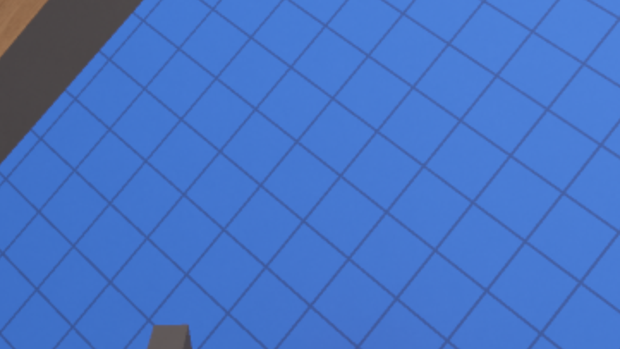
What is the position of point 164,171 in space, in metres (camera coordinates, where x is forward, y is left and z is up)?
(0.325, 0.070, 0.002)

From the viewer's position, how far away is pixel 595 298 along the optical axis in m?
0.28

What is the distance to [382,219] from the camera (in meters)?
0.30

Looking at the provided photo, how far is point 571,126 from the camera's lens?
297mm

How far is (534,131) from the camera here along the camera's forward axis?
29.9cm

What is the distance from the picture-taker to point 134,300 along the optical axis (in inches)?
12.34

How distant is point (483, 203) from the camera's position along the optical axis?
0.30 meters

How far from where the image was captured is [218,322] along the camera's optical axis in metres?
0.30

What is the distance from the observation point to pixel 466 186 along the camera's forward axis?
299 mm

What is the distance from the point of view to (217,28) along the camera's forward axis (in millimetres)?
336
